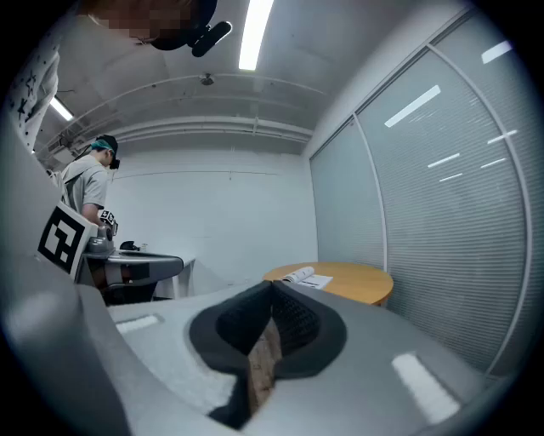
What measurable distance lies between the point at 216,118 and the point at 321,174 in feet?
5.976

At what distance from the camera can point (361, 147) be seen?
1.119m

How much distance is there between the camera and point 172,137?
1892 mm

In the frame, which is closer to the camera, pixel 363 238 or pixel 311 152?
pixel 363 238

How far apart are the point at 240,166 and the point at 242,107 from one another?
1.272 meters

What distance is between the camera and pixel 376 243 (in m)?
0.999

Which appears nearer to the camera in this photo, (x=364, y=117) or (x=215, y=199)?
(x=364, y=117)

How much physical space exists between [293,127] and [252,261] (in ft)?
7.510

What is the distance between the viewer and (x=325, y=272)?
102.5 cm

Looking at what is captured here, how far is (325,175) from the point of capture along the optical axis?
1789mm

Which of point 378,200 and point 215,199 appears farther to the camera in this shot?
point 215,199

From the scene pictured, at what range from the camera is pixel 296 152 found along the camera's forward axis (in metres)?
2.492

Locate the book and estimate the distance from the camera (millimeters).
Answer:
(305, 277), 870 millimeters

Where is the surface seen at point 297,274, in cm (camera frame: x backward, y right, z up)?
(-84.6, 17.6, -39.2)

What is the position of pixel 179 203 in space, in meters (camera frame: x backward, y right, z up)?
(-1.804, -1.498, 0.233)

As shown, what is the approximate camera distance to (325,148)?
1747 millimetres

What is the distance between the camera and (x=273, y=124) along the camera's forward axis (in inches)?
70.17

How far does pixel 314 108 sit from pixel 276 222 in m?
2.219
